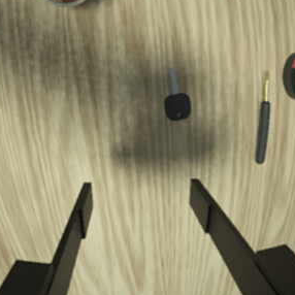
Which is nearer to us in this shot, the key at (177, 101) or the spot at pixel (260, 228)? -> the key at (177, 101)
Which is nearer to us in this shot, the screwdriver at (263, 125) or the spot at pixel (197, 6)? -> the spot at pixel (197, 6)
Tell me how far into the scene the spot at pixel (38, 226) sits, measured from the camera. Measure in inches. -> 9.9 inches
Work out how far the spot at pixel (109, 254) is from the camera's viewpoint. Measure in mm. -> 282 millimeters
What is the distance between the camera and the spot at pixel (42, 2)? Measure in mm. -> 182 millimeters
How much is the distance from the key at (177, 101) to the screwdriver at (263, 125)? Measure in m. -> 0.106 meters
